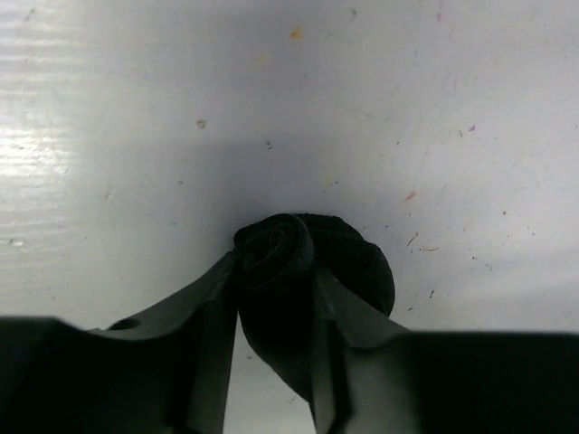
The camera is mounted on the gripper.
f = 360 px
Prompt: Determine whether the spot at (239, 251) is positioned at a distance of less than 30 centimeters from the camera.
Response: yes

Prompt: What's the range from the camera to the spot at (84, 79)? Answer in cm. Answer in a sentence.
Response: Looking through the camera, the spot at (84, 79) is about 10 centimeters away.

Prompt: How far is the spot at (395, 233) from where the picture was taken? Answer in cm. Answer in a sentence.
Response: Along the camera's viewing axis, the spot at (395, 233) is 18 centimeters out.

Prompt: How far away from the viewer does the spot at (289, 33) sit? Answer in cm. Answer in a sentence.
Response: From the lens, the spot at (289, 33) is about 12 centimeters away.

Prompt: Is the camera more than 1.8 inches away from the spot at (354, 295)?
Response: yes

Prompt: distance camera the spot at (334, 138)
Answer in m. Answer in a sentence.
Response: From the viewpoint of this photo, the spot at (334, 138) is 0.14 meters away.

